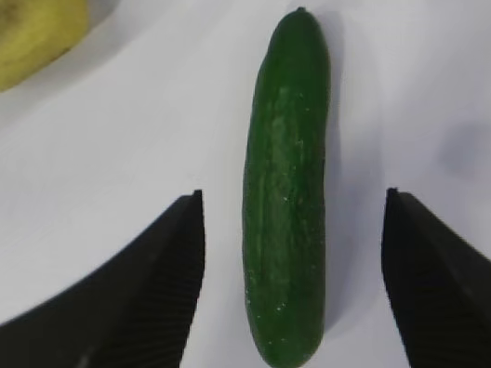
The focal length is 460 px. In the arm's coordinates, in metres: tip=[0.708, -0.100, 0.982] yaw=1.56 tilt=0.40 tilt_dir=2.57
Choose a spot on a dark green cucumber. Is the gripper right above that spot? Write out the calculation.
Dark green cucumber: at (284, 168)
Where the gripper would land: (231, 149)
Gap right in the picture ≈ 0.019 m
Gap up in the picture ≈ -0.004 m
Picture right, in the arm's axes = (cos(yaw), sin(yaw)) = (cos(1.56), sin(1.56)) = (0.011, 1.000)
Picture up, in the arm's axes = (-sin(yaw), cos(yaw)) = (-1.000, 0.011)
Move = gap right × picture right + gap up × picture up = 0.019 × (0.011, 1.000) + (-0.004) × (-1.000, 0.011) = (0.004, 0.019) m
New position = tip + move = (0.708, -0.100) + (0.004, 0.019) = (0.712, -0.081) m
Distance to move = √(0.004² + 0.019²) = 0.019 m
Lined up (within 0.02 m)? 0.019 < 0.02, so yes
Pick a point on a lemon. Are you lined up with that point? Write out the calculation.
Lemon: at (42, 5)
Where the gripper would land: (231, 149)
Gap right in the picture ≈ -0.086 m
Gap up in the picture ≈ 0.073 m
Picture right, in the arm's axes = (cos(yaw), sin(yaw)) = (cos(1.56), sin(1.56)) = (0.011, 1.000)
Picture up, in the arm's axes = (-sin(yaw), cos(yaw)) = (-1.000, 0.011)
Move = gap right × picture right + gap up × picture up = -0.086 × (0.011, 1.000) + 0.073 × (-1.000, 0.011) = (-0.074, -0.085) m
New position = tip + move = (0.708, -0.100) + (-0.074, -0.085) = (0.634, -0.185) m
Distance to move = √((-0.074)² + (-0.085)²) = 0.113 m
Lined up (within 0.02 m)? 0.113 ≥ 0.02, so no
